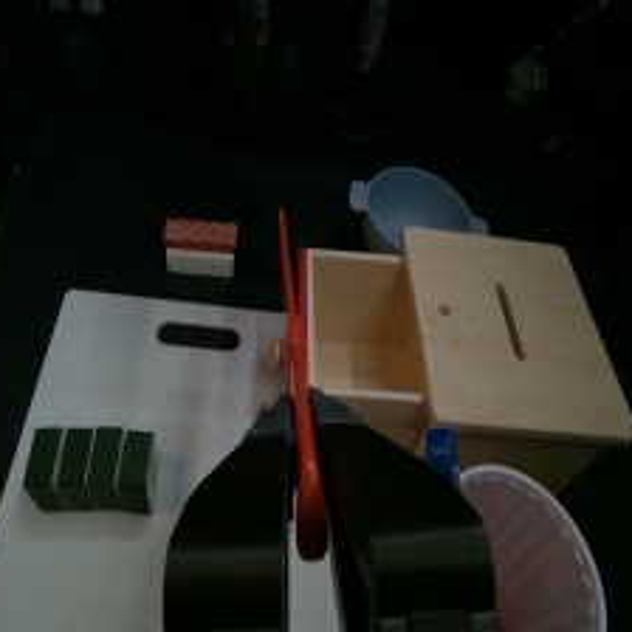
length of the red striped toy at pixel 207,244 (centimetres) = 7
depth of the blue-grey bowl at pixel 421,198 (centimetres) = 51
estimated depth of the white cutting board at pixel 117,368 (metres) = 0.40
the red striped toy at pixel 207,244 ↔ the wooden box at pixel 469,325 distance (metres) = 0.26
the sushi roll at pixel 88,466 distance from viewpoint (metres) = 0.32
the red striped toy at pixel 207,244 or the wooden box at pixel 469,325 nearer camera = wooden box
